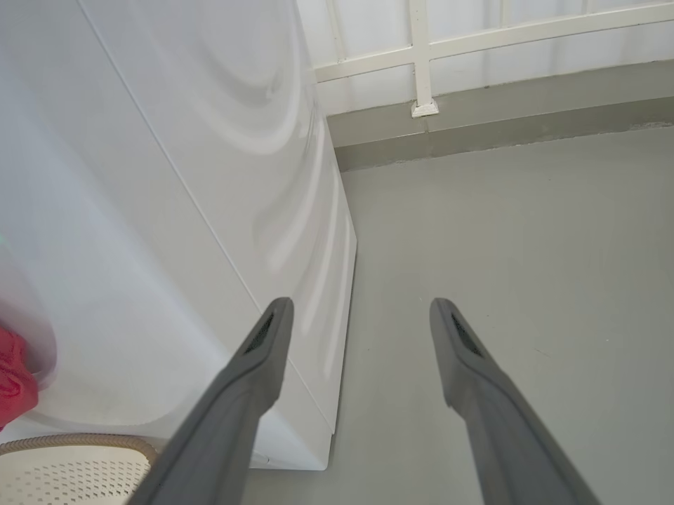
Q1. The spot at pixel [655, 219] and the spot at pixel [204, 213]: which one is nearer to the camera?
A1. spot at pixel [204, 213]

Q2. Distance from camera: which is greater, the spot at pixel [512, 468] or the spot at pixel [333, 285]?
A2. spot at pixel [333, 285]

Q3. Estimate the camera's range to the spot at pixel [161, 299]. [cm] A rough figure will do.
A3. 19

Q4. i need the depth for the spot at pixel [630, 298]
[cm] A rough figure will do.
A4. 48

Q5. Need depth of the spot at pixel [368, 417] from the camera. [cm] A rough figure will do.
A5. 45

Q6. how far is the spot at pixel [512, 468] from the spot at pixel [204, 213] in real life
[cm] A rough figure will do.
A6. 21

